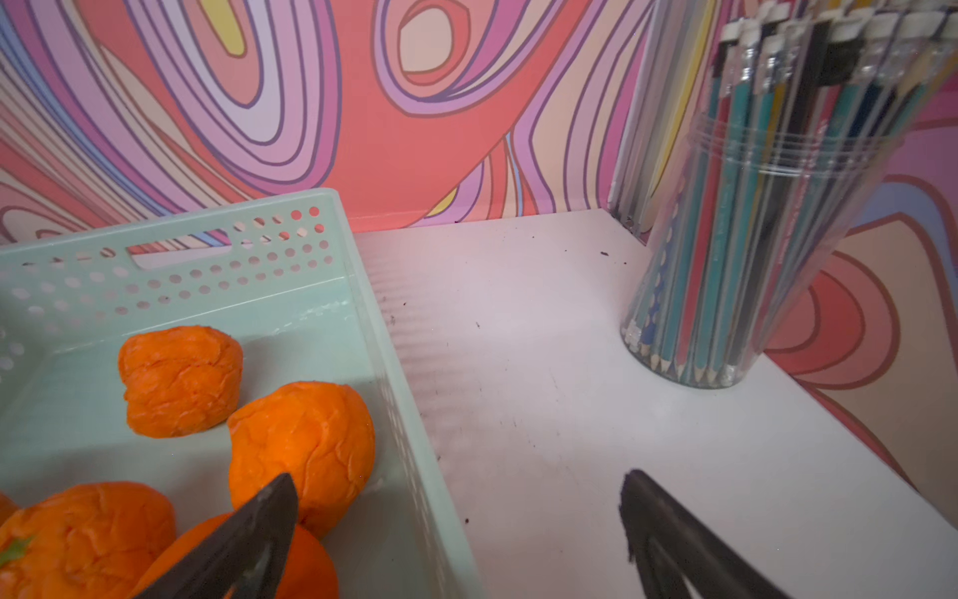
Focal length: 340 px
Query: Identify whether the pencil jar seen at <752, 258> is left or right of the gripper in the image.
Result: right
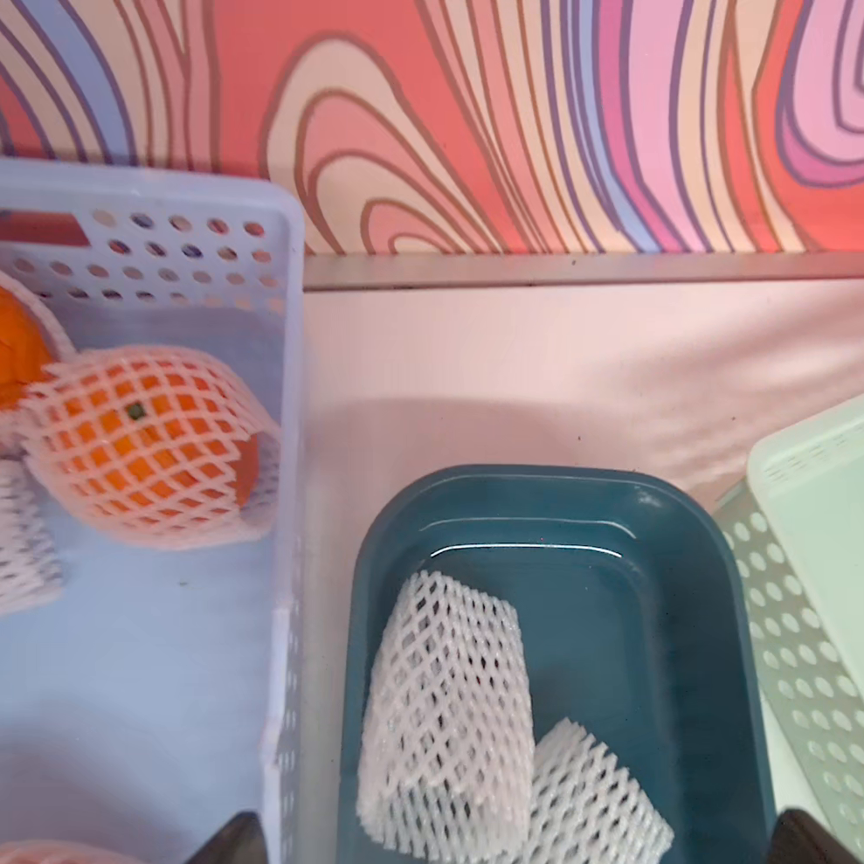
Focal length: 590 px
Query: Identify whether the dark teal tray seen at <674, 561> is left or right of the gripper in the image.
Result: right
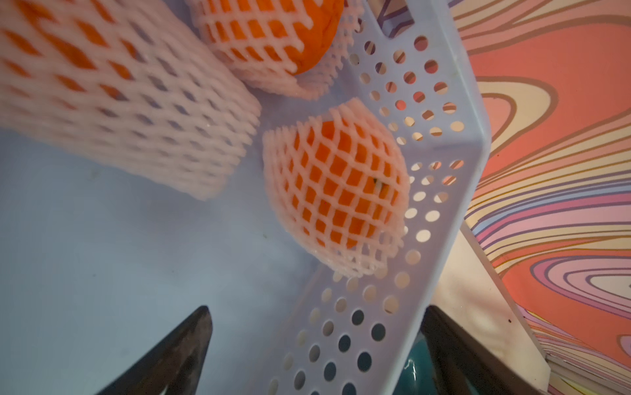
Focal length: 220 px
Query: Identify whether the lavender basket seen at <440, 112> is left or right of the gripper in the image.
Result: right
